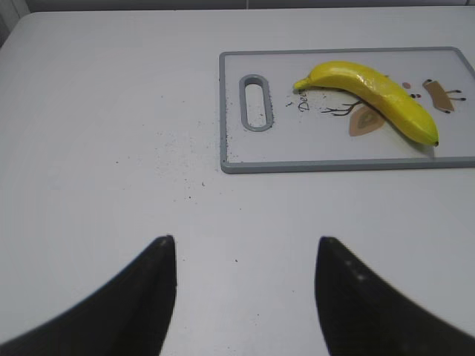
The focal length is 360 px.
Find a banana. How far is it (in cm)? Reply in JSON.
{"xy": [355, 78], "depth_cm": 46.3}
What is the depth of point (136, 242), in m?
0.365
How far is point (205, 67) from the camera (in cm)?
54.2
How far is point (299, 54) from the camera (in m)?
0.549
